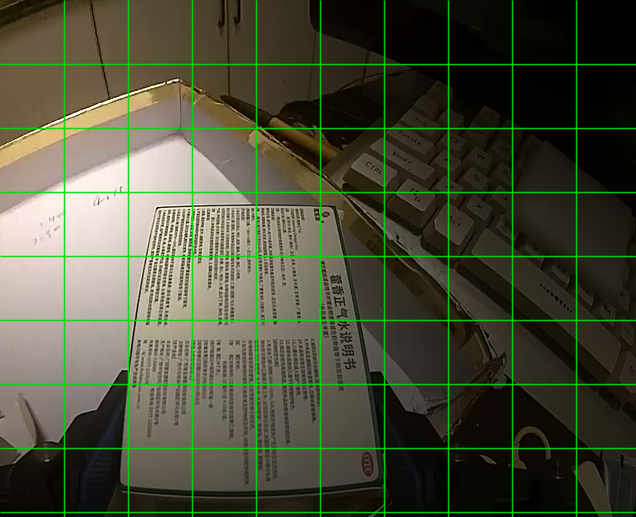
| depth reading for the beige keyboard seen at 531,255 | 17.2 cm. |
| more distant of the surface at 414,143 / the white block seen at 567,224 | The surface at 414,143. |
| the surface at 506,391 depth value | 15.3 cm. |
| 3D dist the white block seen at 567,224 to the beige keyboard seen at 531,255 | 2.9 cm. |
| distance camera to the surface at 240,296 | 11.2 cm. |
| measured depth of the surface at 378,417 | 9.5 cm. |
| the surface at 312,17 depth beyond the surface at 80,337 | 12.8 cm. |
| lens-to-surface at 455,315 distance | 13.1 cm. |
